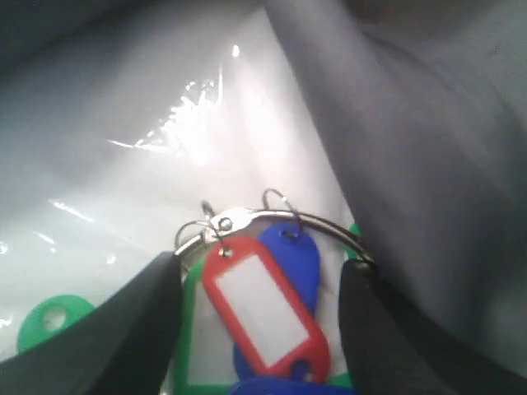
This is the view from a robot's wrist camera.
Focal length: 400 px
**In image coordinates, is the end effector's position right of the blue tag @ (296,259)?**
no

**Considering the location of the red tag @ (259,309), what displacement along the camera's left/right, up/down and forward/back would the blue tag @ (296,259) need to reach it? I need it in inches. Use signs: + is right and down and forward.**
[-0.4, +0.5, -0.4]

